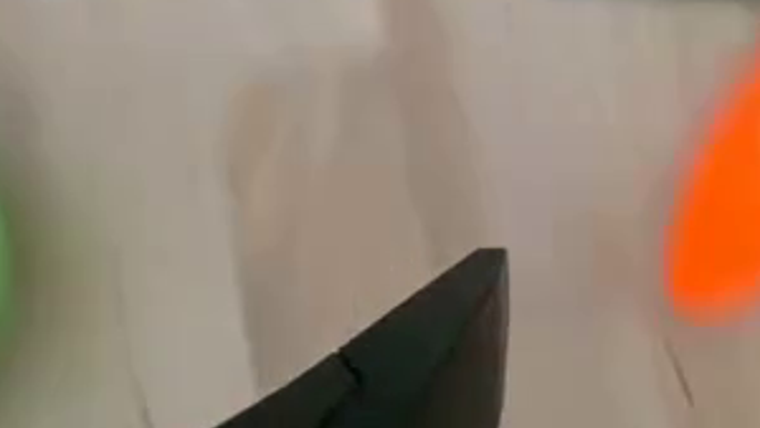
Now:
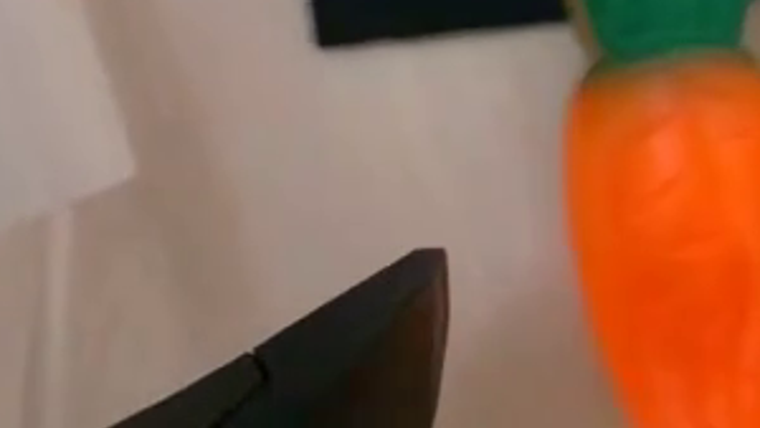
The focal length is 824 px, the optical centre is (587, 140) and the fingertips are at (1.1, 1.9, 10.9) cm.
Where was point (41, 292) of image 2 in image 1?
[308, 123]
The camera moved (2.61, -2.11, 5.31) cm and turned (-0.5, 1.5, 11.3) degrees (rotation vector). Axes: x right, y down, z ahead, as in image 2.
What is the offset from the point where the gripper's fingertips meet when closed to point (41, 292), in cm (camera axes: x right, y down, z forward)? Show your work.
In image 1: (308, 123)
Lens distortion: small
With the camera's turn undone = (308, 123) rotated by (0.5, -1.5, -11.3) degrees = (285, 173)
Parallax in x = 285 - 41 = 244 px
Pixels from centre = 285 - 587 = -302 px
Depth = (focal length * move right - pixels from centre * move ahead) / parallax = (824 * 2.61 - (-302) * 5.31) / 244 = (2150.64 - (-1603.62)) / 244 = 3754.26 / 244 = 15.4 cm
Right of the camera = (x - centre x) * depth / focal length = (41 - 587) * 15.4 / 824 = -10.2 cm
Down from the camera = (y - centre y) * depth / focal length = (292 - 140) * 15.4 / 824 = 2.8 cm
From the fingertips = (right, down, depth) - fingertips = (-10.2, 2.8, 15.4) - (1.1, 1.9, 10.9) = (-11.3, 0.9, 4.5) cm
Between the fingers? no
